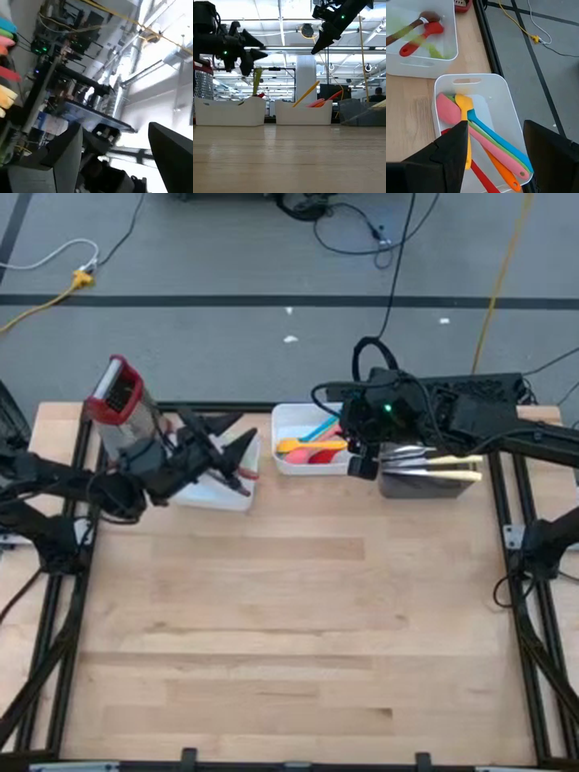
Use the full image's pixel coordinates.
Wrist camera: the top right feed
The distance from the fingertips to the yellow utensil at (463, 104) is 21.7 cm.
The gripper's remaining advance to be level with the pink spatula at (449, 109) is 19.2 cm.
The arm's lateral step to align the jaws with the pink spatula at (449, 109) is 6.3 cm left.
